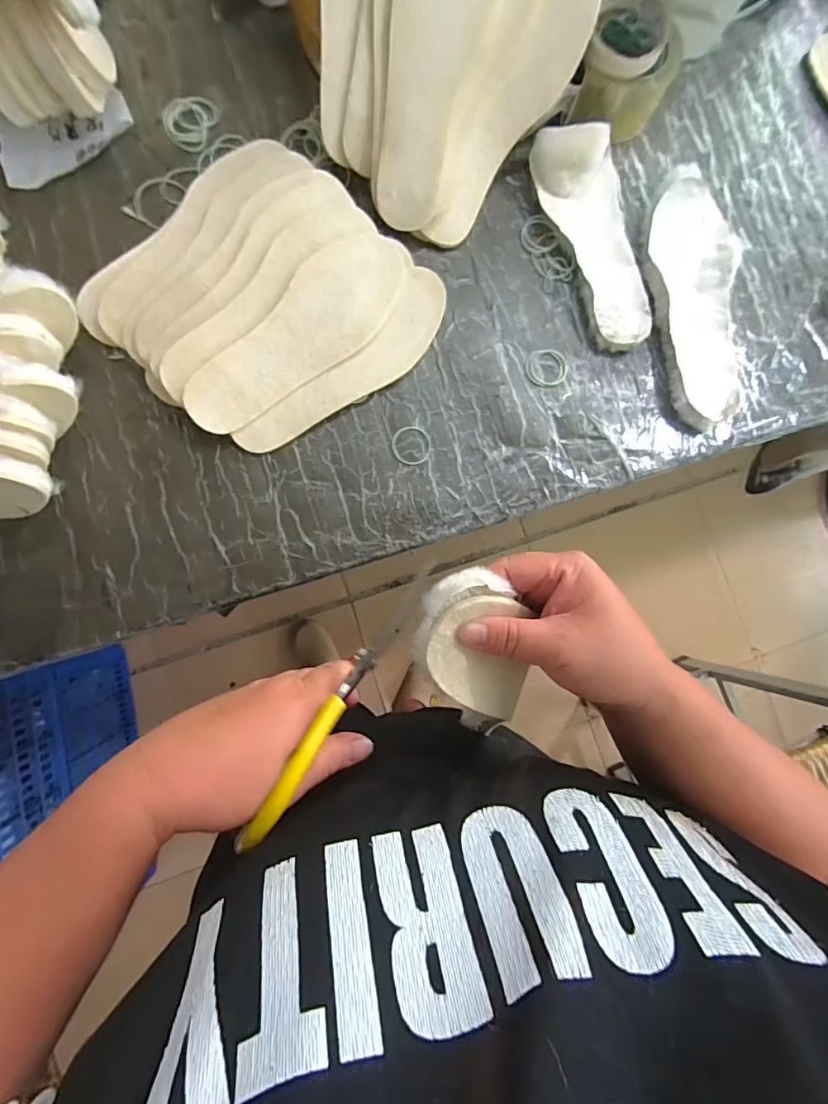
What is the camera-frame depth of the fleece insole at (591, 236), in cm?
52.8
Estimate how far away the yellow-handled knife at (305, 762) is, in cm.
25.7
